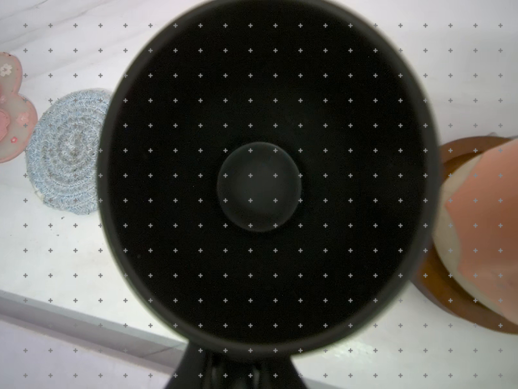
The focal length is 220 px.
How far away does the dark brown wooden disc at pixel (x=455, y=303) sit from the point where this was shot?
The depth is 5.7 inches.
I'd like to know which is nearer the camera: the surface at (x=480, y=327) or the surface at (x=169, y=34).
That's the surface at (x=169, y=34).
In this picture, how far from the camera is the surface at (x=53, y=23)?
It's about 7.9 inches away.
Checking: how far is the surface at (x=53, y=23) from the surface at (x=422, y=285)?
~15.4 inches
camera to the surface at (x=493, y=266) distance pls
Roughly 4.3 inches from the viewpoint.
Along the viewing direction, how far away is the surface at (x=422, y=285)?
Approximately 5.9 inches.
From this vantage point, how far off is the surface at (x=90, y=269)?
Approximately 6.4 inches.
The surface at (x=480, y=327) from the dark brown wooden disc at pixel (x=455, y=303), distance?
~1.0 inches
